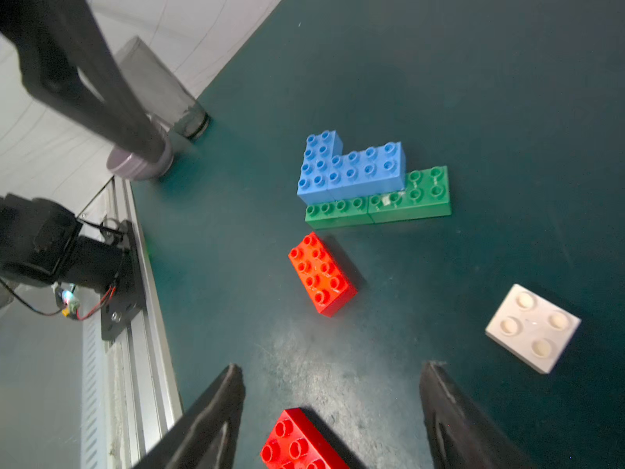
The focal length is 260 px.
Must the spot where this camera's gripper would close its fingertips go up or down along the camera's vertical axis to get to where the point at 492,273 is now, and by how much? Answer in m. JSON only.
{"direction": "up", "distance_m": 0.024}

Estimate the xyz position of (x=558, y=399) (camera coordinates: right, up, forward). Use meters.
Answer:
(0.137, -0.085, 0.143)

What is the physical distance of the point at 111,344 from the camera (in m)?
0.35

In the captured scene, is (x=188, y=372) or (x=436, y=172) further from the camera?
(x=188, y=372)

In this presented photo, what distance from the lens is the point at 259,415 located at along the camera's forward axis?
0.713 ft

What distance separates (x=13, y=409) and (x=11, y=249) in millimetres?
272

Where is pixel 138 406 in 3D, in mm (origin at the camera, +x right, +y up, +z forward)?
(-181, -167, 281)

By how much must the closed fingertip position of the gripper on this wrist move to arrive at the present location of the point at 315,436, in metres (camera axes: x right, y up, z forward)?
(-0.006, -0.081, 0.089)

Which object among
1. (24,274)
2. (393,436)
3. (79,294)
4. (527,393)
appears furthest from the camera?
(79,294)

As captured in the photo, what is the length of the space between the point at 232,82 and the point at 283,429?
544 millimetres

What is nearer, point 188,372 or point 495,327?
point 495,327

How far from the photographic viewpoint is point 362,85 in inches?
13.06

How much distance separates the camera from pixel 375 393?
18.4cm

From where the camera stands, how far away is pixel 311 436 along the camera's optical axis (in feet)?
0.59

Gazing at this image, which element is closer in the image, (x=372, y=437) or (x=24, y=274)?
(x=372, y=437)

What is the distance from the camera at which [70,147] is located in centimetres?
58.0

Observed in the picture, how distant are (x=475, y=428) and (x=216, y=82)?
65.4cm

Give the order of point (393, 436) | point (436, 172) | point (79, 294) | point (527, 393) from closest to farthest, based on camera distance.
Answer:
1. point (527, 393)
2. point (393, 436)
3. point (436, 172)
4. point (79, 294)

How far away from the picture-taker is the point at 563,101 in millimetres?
208

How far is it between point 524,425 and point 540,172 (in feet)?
0.53

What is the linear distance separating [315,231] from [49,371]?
1.457 ft

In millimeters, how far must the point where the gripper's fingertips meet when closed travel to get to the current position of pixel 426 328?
119

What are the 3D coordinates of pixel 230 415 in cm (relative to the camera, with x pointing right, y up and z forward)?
(-2.6, -5.5, 8.7)

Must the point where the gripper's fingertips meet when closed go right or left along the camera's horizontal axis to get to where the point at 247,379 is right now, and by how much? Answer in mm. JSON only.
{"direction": "left", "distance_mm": 65}

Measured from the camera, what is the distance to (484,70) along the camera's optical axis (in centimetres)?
25.6

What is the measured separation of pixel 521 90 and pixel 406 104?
101 millimetres

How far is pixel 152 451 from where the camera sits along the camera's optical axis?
0.215ft
